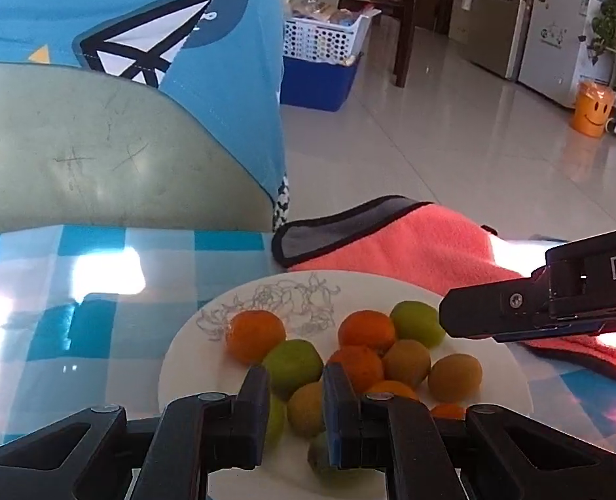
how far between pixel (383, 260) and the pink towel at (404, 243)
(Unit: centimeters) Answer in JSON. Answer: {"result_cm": 2.3}
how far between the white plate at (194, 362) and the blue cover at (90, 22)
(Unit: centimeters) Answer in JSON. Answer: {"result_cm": 24.8}
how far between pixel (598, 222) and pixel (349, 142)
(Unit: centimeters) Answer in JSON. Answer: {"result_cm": 83.5}
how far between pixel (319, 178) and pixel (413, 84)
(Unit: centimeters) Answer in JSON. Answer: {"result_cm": 132.7}
